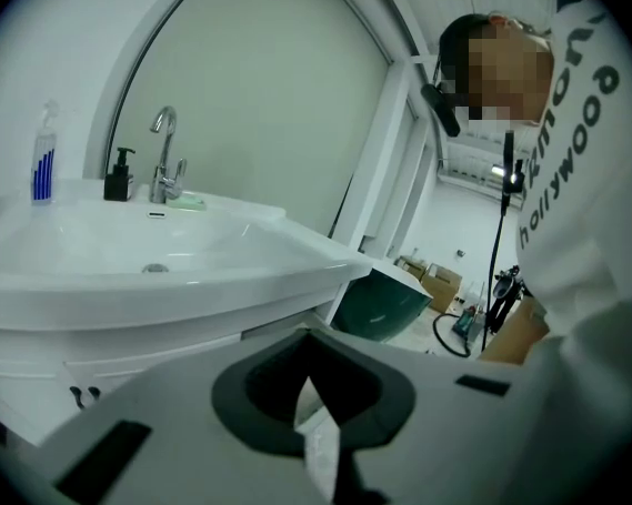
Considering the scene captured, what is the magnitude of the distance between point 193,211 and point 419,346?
1877mm

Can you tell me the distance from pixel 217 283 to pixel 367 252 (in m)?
2.332

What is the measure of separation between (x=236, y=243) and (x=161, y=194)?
0.279 meters

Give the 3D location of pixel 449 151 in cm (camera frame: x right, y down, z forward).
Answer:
(248.2, -183.9, 235.8)

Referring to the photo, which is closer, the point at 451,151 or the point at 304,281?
the point at 304,281

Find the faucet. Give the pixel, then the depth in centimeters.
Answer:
[164, 164], 33.2 centimeters

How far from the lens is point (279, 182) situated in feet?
3.051

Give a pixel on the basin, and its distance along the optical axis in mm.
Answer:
(157, 258), 343 mm

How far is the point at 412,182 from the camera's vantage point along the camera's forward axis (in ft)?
6.370

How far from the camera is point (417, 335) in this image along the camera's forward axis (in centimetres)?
147.9

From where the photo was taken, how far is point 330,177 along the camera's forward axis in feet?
3.983

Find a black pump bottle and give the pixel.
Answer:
(120, 175)

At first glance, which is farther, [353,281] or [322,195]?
[322,195]

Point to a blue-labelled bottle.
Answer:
(46, 167)

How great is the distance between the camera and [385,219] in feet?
7.055

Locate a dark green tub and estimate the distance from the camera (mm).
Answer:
[383,302], 1009 mm

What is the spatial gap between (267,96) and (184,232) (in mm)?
761

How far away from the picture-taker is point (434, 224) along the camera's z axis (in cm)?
322.4

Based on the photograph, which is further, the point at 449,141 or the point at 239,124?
the point at 449,141

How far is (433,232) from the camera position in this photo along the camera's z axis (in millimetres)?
3258

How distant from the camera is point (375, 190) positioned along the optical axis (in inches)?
55.15

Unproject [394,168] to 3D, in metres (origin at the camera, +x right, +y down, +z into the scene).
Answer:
(0.992, -1.046, 1.860)
